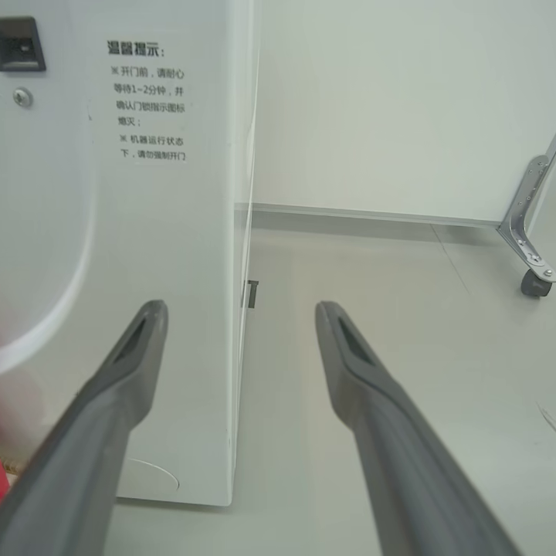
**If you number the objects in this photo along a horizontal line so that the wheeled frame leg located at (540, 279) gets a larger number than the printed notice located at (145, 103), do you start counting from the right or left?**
left

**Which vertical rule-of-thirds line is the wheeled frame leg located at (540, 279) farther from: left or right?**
left

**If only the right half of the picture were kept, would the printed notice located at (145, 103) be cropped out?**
yes

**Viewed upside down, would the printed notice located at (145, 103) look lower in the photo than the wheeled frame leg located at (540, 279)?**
yes

